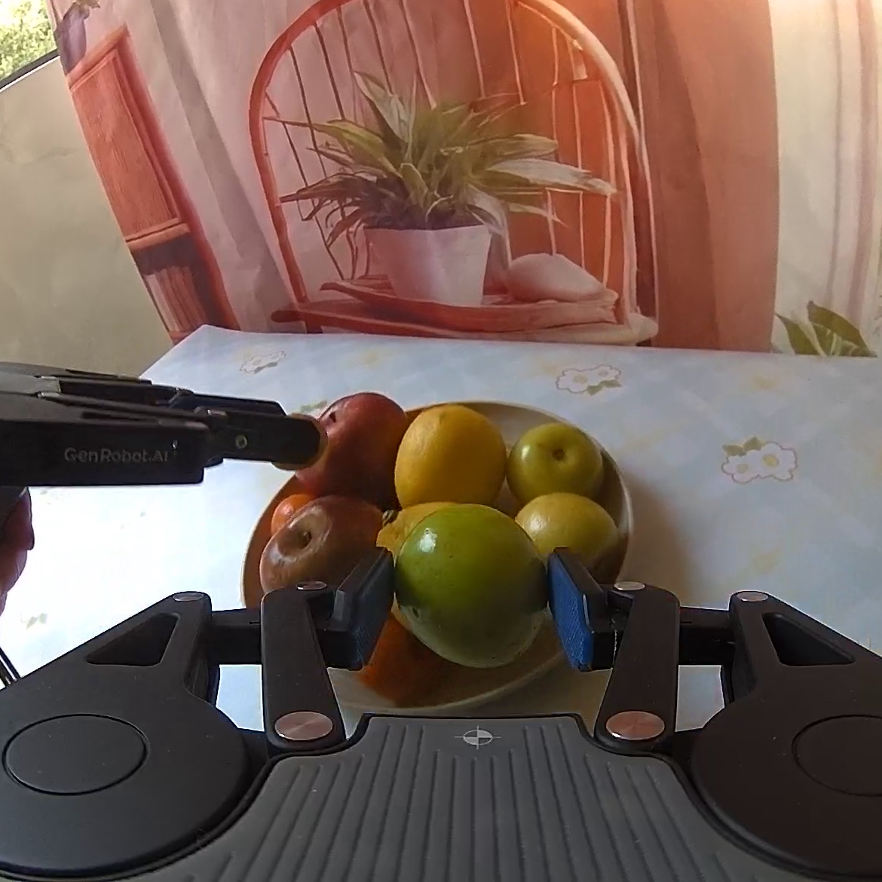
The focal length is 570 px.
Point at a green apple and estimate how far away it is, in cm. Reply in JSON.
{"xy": [470, 584], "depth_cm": 12.7}
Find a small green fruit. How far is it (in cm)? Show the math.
Position in the image: (555, 460)
Edges: (506, 465), (601, 457)
Span in the image = √((601 - 506)² + (465 - 457)²) = 95 px
True span ≈ 4.6 cm
Depth = focal length × true span / span in the image = 570 × 4.6 / 95 = 27.6 cm
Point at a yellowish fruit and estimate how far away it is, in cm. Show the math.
Position in the image: (569, 524)
Edges: (537, 497), (599, 559)
Span in the image = √((599 - 537)² + (559 - 497)²) = 88 px
True span ≈ 3.8 cm
Depth = focal length × true span / span in the image = 570 × 3.8 / 88 = 24.6 cm
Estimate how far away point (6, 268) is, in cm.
73.5
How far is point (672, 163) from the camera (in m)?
0.400
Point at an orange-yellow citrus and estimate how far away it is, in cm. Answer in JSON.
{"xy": [450, 456], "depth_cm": 26.2}
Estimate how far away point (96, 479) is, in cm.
13.7
